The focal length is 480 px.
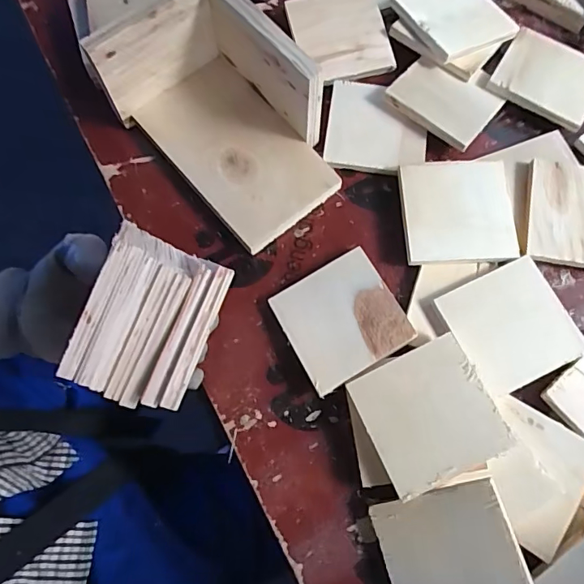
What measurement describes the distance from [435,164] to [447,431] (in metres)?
0.224

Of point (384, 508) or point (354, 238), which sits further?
point (354, 238)

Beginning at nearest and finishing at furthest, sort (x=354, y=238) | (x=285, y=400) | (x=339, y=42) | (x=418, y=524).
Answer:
(x=418, y=524) < (x=285, y=400) < (x=354, y=238) < (x=339, y=42)

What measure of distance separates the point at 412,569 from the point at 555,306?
22.8 cm

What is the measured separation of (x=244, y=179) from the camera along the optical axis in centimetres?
42.1

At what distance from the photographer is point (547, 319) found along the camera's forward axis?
38.4cm

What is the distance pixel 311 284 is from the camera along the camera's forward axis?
399 mm

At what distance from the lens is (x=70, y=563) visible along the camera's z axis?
417mm

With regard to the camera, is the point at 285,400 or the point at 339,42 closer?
the point at 285,400

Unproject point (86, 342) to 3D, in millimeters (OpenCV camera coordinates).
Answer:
(-122, 30, 287)

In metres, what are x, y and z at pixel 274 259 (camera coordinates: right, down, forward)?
(-0.015, -0.028, 0.418)

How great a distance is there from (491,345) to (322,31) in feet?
1.092

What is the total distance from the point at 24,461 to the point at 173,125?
0.333 m

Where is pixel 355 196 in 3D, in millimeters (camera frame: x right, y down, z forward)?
(57, -86, 436)

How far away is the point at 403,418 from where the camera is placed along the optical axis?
0.352 metres

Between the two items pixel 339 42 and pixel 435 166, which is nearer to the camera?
pixel 435 166

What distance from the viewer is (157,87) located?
43.2 centimetres

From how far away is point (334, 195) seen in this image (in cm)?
43.1

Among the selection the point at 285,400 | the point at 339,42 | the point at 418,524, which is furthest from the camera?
the point at 339,42

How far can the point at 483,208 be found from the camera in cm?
40.8

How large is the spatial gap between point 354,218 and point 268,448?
208mm

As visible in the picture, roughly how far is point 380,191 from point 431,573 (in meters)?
0.303

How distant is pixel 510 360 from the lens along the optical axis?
1.232ft
